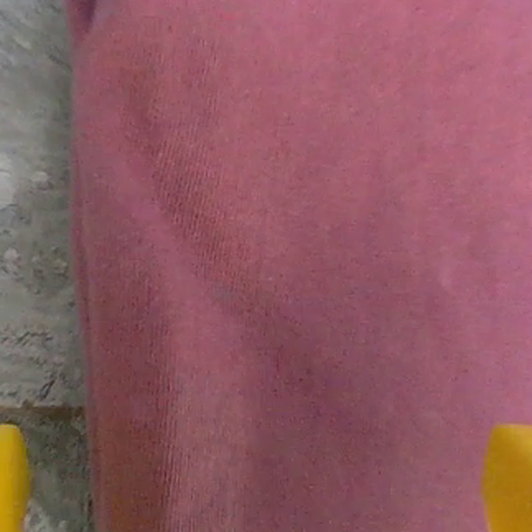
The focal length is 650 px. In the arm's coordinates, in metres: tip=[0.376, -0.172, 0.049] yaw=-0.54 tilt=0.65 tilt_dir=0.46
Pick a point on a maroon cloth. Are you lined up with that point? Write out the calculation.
Maroon cloth: pixel (419, 130)
Going straight down, the gripper lands at: (225, 441)
Error right in the picture ≈ 0.042 m
Error up in the picture ≈ 0.055 m
Picture right, in the arm's axes = (cos(yaw), sin(yaw)) = (cos(-0.54), sin(-0.54)) = (0.858, -0.514)
Picture up, in the arm's axes = (-sin(yaw), cos(yaw)) = (0.514, 0.858)
Move = error right × picture right + error up × picture up = 0.042 × (0.858, -0.514) + 0.055 × (0.514, 0.858) = (0.064, 0.026) m
New position = tip + move = (0.376, -0.172) + (0.064, 0.026) = (0.440, -0.146) m
Distance to move = √(0.064² + 0.026²) = 0.069 m
Lined up (within 0.02 m)? 0.069 ≥ 0.02, so no
